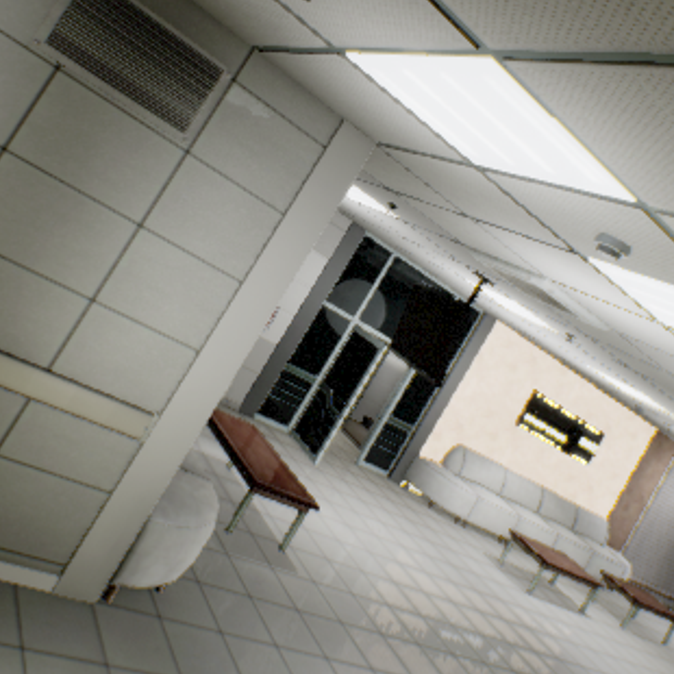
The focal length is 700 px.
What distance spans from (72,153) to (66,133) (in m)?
0.11

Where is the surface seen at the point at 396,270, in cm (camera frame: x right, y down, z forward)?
(93, -114, 1118)

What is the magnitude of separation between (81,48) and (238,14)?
32.4 inches

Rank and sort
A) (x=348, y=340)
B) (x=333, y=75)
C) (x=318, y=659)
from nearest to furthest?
(x=333, y=75) → (x=318, y=659) → (x=348, y=340)

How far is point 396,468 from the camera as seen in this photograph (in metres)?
12.6

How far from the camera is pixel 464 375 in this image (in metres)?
12.6

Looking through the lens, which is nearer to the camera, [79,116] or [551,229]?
[79,116]

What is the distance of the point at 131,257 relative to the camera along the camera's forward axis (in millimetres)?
3838

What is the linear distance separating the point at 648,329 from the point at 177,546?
355 cm

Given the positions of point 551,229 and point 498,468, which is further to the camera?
point 498,468

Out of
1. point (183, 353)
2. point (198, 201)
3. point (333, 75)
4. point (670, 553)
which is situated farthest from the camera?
point (670, 553)

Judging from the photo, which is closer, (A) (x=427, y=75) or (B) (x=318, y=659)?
(A) (x=427, y=75)

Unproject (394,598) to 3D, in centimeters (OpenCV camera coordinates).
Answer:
(55, 252, 771)

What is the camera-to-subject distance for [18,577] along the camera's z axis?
13.9ft

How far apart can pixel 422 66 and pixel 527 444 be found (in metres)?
12.4

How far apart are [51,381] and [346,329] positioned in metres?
7.46

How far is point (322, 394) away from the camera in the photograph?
11088 millimetres

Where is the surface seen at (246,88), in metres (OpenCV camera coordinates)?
(-0.52, -1.44, 3.77)

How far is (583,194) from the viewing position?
2979 millimetres

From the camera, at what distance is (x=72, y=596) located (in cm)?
445

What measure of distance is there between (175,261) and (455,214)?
217 centimetres

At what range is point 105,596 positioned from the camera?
4.63 metres

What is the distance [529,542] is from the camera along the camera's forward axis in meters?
11.7
